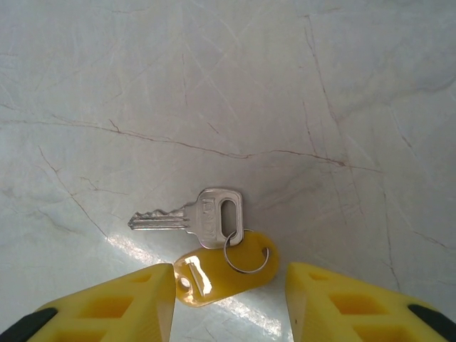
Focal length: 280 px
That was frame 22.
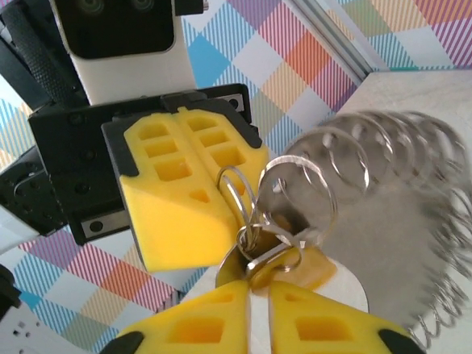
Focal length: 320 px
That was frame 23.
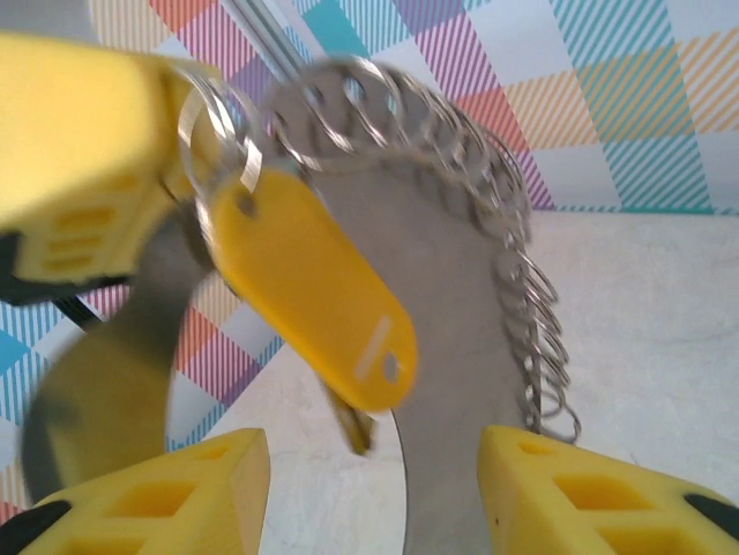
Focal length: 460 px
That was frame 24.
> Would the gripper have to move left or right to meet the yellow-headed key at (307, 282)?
left
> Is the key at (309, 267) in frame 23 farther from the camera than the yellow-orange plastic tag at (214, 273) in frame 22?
no
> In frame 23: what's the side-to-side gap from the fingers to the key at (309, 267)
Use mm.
right 15
